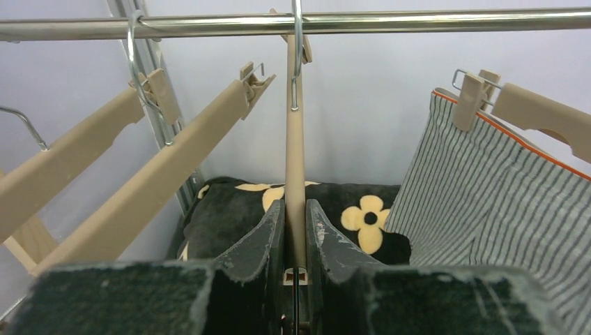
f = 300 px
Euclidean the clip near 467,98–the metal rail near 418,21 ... 12.4 centimetres
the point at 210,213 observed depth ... 54.3 centimetres
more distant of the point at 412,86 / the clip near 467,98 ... the point at 412,86
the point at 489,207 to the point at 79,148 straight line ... 33.6 centimetres
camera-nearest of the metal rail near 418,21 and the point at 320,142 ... the metal rail near 418,21
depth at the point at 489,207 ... 26.8 centimetres
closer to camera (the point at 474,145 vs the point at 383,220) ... the point at 474,145
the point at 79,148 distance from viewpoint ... 21.2 centimetres
